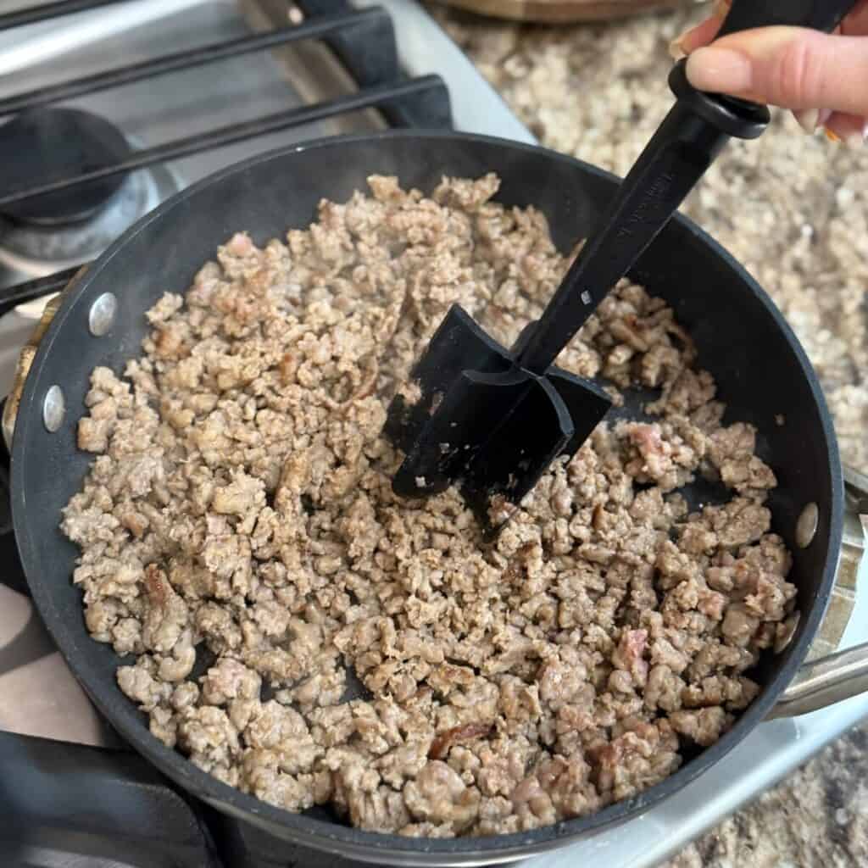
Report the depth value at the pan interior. 57.8 cm
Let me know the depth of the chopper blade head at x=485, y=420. 50.7 cm
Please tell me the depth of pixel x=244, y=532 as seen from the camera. 51.3 cm
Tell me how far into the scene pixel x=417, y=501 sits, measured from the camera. 52.7 cm
